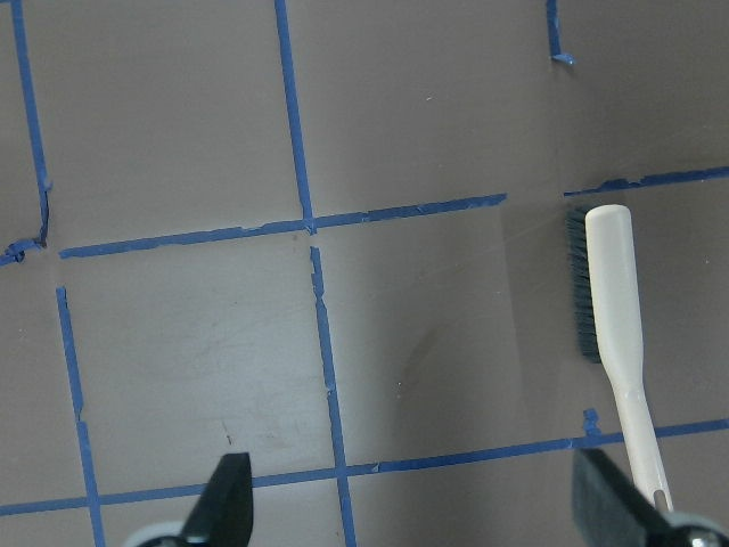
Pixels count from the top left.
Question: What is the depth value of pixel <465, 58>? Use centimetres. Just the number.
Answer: 48.1

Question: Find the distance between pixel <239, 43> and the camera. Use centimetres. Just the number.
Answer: 48.1

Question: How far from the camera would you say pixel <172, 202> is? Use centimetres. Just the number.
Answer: 49.0

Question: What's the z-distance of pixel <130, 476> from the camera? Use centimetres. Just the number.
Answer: 50.6

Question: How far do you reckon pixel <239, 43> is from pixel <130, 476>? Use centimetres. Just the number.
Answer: 42.0

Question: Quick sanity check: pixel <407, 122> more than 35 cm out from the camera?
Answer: Yes.

